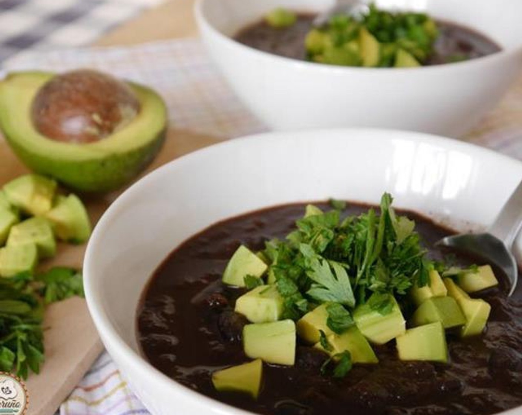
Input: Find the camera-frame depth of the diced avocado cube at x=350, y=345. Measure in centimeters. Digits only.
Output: 39.4
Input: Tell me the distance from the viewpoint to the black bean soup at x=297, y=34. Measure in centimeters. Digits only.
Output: 60.2
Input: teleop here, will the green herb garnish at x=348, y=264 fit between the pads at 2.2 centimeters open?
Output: No
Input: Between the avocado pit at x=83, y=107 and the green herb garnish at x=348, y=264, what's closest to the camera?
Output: green herb garnish
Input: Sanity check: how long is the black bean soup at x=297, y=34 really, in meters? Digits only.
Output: 0.123
